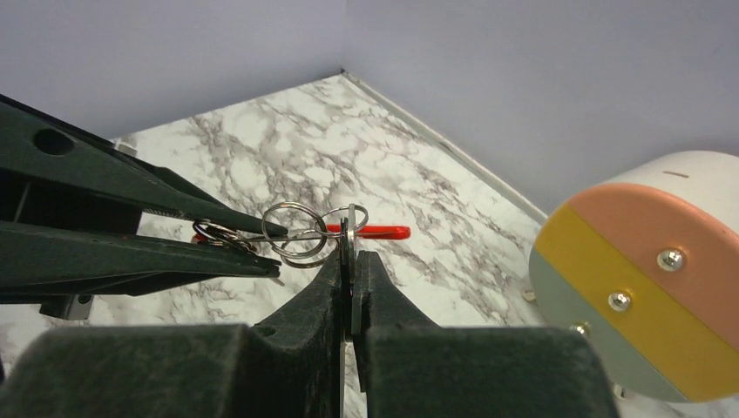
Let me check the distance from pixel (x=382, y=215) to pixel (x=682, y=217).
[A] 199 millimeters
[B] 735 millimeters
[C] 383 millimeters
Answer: C
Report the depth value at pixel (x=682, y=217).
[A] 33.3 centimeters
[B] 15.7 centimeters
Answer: A
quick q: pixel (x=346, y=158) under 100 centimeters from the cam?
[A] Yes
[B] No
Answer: A
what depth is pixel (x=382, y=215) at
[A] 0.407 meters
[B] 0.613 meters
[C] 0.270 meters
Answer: B
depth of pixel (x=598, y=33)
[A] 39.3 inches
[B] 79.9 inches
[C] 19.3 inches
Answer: C
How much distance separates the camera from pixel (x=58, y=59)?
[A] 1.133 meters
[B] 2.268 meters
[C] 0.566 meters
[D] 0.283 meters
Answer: C
